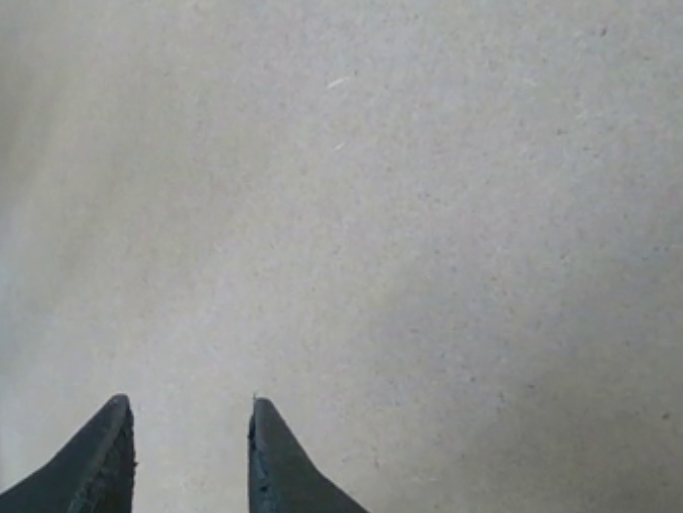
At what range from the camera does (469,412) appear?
18.2 cm

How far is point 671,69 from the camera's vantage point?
0.160m

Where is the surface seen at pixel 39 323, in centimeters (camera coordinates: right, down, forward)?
(-10.8, 2.4, 30.0)

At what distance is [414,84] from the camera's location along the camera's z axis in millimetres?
193

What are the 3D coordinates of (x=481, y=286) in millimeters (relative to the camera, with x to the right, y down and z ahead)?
(27, 6, 181)

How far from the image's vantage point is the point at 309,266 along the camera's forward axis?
0.212 m

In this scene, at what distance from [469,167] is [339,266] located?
1.57 inches

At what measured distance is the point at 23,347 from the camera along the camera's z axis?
12.06 inches

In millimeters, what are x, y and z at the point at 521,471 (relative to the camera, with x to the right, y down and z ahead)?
(35, 42, 174)

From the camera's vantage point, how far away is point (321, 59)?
211 millimetres

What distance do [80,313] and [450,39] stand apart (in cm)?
15.8

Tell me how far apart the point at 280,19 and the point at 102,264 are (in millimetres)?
101

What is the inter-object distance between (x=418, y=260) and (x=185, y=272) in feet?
0.266

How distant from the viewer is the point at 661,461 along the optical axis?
0.520 feet

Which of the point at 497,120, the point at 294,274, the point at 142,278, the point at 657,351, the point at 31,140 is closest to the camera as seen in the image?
the point at 657,351

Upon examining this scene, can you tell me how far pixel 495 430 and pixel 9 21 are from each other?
0.789 feet

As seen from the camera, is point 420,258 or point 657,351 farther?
point 420,258

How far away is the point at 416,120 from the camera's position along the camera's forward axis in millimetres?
192

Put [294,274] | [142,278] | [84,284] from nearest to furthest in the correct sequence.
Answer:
[294,274]
[142,278]
[84,284]

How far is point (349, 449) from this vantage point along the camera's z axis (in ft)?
0.663

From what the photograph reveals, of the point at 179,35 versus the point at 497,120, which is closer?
the point at 497,120

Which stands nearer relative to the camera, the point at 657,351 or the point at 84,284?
the point at 657,351
